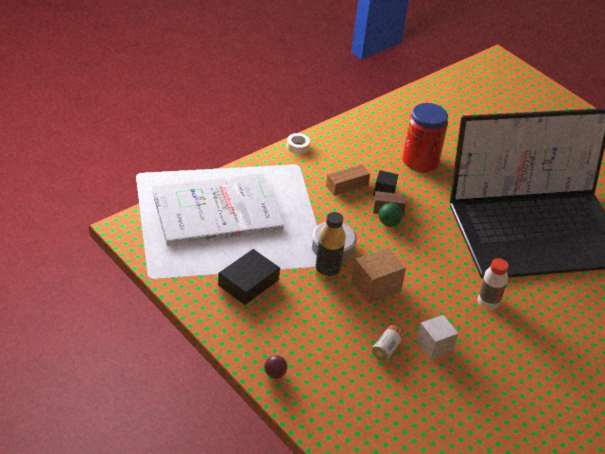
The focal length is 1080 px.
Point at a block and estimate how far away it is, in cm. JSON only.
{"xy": [388, 199], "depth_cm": 214.9}
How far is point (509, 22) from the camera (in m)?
4.116
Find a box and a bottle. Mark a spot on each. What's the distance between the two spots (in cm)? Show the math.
Box: at (249, 276), depth: about 195.8 cm
Bottle: at (330, 248), depth: about 195.7 cm
Gap across the image: about 15.6 cm
Depth gap = 195.8 - 195.7 = 0.1 cm
Distance = sqrt(gap across the image^2 + depth gap^2) = sqrt(15.6^2 + 0.1^2) = 15.6 cm
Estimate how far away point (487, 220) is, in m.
2.160
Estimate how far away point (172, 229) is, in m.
2.061
